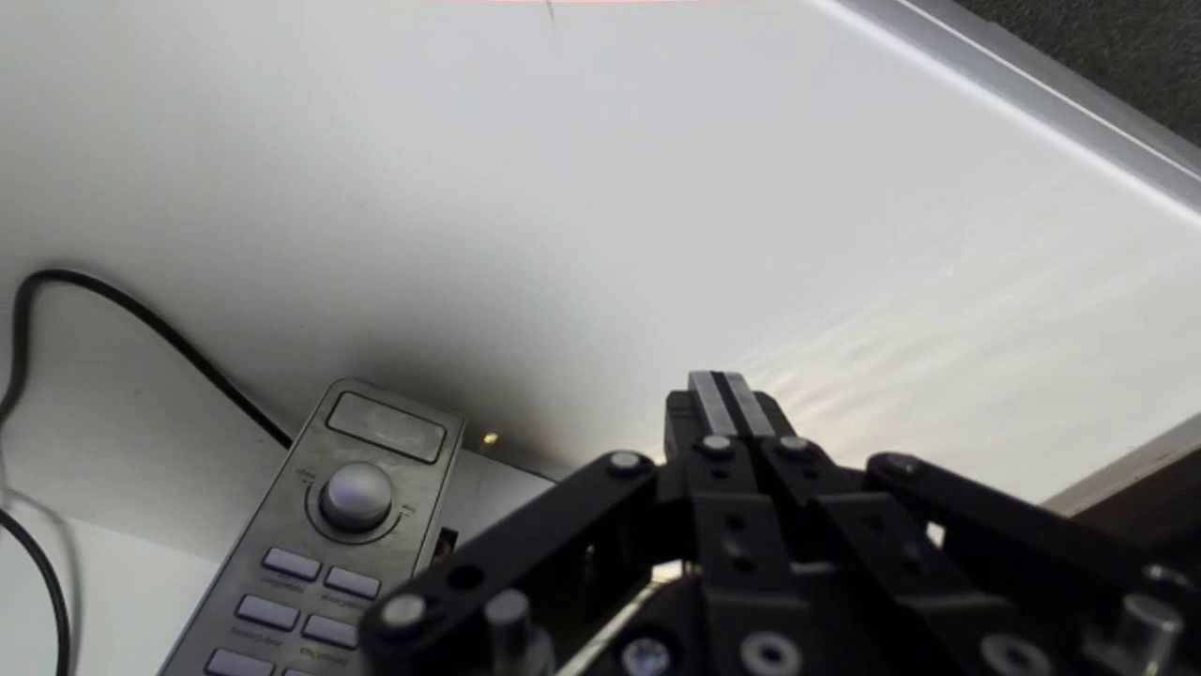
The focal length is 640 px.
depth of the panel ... 11.4 inches
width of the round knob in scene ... 1.3 inches
